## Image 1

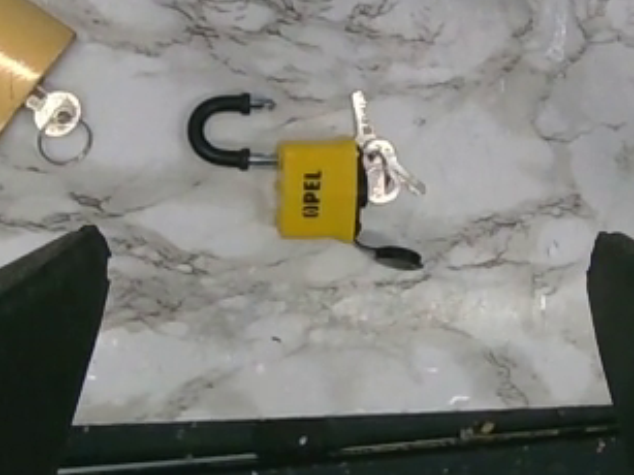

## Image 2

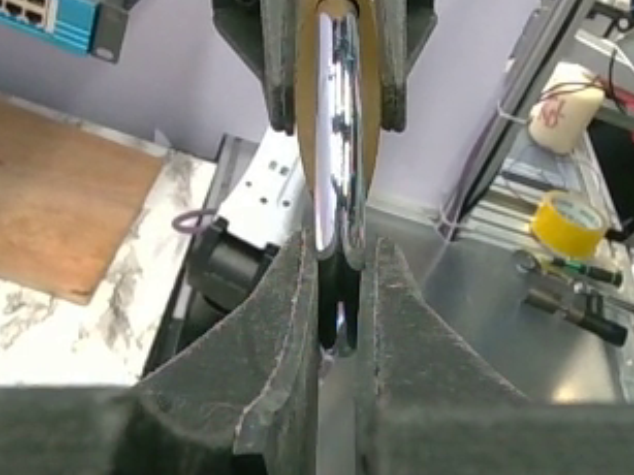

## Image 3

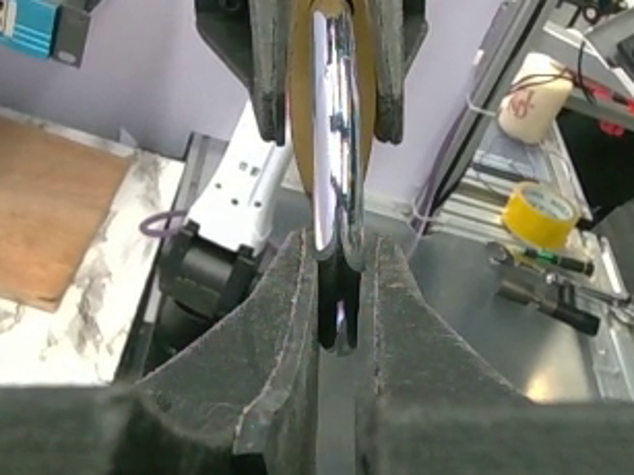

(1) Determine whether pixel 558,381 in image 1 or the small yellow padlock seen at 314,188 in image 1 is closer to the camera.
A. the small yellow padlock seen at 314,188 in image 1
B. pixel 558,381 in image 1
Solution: A
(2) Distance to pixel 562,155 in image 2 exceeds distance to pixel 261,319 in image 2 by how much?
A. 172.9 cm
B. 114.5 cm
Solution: B
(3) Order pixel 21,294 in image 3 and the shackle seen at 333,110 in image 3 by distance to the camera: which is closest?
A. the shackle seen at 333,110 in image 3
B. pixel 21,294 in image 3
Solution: A
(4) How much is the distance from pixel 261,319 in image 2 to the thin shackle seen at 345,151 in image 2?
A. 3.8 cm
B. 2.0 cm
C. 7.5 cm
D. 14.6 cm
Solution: A
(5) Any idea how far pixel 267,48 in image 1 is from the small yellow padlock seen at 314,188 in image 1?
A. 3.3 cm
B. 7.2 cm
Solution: B
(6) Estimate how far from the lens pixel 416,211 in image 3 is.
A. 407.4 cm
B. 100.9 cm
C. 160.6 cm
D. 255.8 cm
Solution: B
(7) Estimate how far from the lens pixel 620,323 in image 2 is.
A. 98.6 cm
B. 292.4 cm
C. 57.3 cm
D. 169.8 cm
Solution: A
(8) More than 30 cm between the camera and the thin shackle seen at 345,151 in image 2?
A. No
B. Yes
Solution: A
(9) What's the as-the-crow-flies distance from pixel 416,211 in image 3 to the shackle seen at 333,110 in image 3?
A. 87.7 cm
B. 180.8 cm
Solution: A
